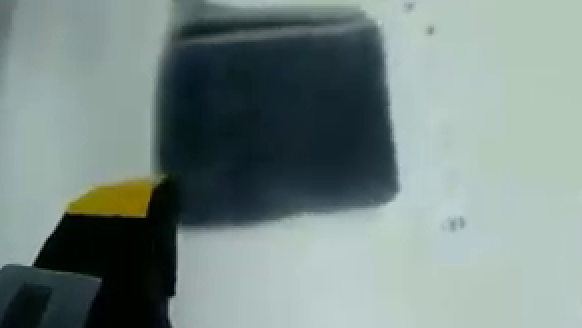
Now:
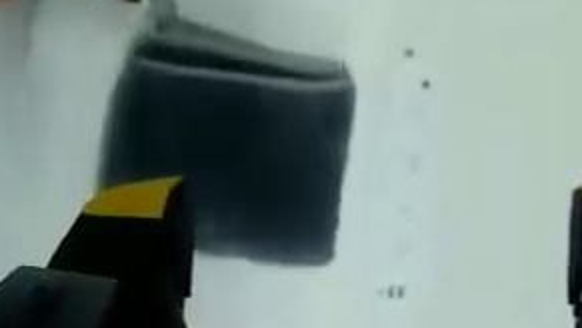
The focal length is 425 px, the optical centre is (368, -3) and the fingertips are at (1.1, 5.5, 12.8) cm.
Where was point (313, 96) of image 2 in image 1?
[350, 35]
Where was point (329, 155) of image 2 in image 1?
[378, 82]
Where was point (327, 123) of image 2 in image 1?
[367, 59]
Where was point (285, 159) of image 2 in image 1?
[338, 100]
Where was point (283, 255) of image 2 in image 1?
[351, 192]
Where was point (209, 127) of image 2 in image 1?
[267, 79]
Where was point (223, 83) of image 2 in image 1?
[264, 40]
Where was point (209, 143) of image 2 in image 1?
[261, 97]
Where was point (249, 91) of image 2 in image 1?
[297, 38]
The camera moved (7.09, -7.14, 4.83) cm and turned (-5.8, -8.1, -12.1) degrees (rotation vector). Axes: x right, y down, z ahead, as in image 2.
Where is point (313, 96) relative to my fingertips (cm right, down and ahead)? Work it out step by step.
In image 1: (350, 35)
Lens distortion: small
Without the rotation = (350, 35) rotated by (5.8, 8.1, 12.1) degrees = (407, -6)
Disparity in y = -6 - 96 = -102 px
Pixels from centre = -6 - (-3) = -3 px
Depth = (focal length · move down - pixels from centre · move ahead) / disparity = (425 · (-7.14) - (-3) · 4.83) / (-102) = (-3034.5 - (-14.49)) / (-102) = -3020.01 / (-102) = 29.6 cm
Right of the camera ≈ -3.9 cm
Down from the camera ≈ 7.1 cm
Offset = (right, down, depth) - fingertips = (-3.9, 7.1, 29.6) - (1.1, 5.5, 12.8) = (-5.0, 1.6, 16.8) cm
Between the fingers? no
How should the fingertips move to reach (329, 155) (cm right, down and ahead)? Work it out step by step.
In image 1: (378, 82)
Lens distortion: small
Without the rotation = (378, 82) rotated by (5.8, 8.1, 12.1) degrees = (424, 45)
Disparity in y = 45 - 155 = -110 px
Pixels from centre = 45 - (-3) = 48 px
Depth = (focal length · move down - pixels from centre · move ahead) / disparity = (425 · (-7.14) - 48 · 4.83) / (-110) = (-3034.5 - 231.84) / (-110) = -3266.34 / (-110) = 29.7 cm
Right of the camera ≈ -2.9 cm
Down from the camera ≈ 11.6 cm
Offset = (right, down, depth) - fingertips = (-2.9, 11.6, 29.7) - (1.1, 5.5, 12.8) = (-4.0, 6.1, 16.9) cm
Between the fingers? no
